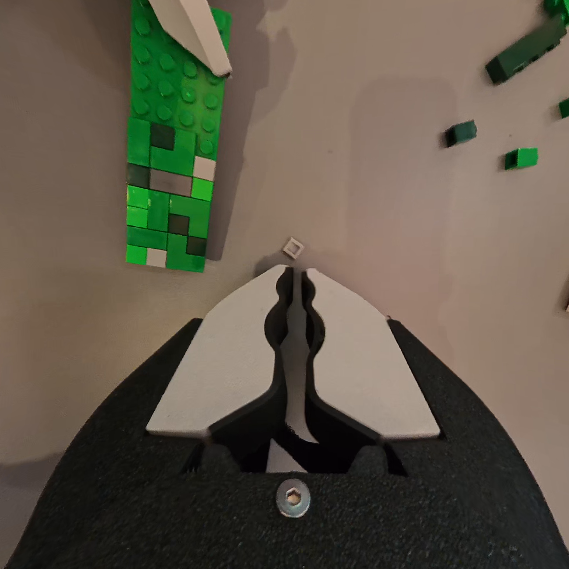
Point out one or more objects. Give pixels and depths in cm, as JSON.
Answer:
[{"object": "long green plate", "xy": [172, 100], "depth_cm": 11.5}, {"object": "grey table", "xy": [364, 131], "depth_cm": 14.5}, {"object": "tiny pale square tile", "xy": [294, 247], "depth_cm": 15.2}, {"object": "dark green long brick", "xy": [526, 54], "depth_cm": 13.2}]

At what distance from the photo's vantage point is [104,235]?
0.499 ft

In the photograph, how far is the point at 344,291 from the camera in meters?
0.108

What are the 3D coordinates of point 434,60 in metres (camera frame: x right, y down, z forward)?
(0.072, -0.106, 0.141)

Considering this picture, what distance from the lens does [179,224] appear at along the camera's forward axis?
0.129 m

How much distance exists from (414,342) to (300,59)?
138mm

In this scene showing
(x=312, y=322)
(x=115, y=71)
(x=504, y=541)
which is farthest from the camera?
(x=115, y=71)

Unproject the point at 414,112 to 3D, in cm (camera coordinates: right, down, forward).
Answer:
(6.4, -8.4, 14.4)

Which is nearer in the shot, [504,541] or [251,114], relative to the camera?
[504,541]

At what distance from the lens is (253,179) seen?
0.148m

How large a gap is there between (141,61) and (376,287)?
135 millimetres

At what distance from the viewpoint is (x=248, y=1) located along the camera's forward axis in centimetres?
13.8

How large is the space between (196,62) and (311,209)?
0.073 meters

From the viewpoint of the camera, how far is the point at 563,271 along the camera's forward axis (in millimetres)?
153

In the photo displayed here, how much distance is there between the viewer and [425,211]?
15.0 centimetres

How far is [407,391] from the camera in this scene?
70 mm

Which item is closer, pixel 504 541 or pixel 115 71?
pixel 504 541
